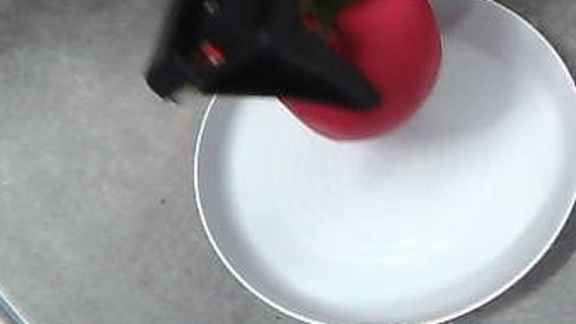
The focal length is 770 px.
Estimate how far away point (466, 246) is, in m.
0.349
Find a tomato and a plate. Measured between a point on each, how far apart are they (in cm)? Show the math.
Tomato: pixel (379, 50), depth ~ 31.5 cm
Plate: pixel (432, 222), depth ~ 36.0 cm
Difference in the image plane ~ 8.1 cm
Depth difference = 36.0 - 31.5 = 4.5 cm
Straight-line distance = sqrt(difference in the image plane**2 + depth difference**2) = sqrt(8.1**2 + 4.5**2) = 9.3 cm
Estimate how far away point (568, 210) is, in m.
0.329
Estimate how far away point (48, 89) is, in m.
0.486
